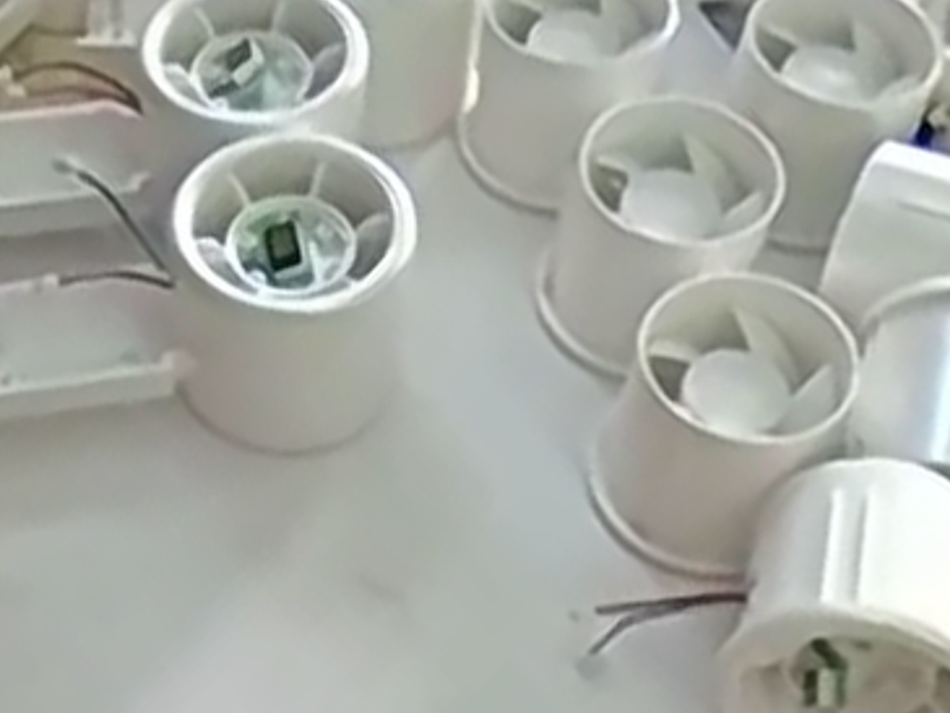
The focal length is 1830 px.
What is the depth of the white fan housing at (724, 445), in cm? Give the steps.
Edge pixels: (781, 278), (662, 568)
Actual span ≈ 7.6 cm
Span in the image = √((781 - 662)² + (568 - 278)²) = 313 px
Distance = focal length · actual span / span in the image = 1830 · 7.6 / 313 = 44.4 cm
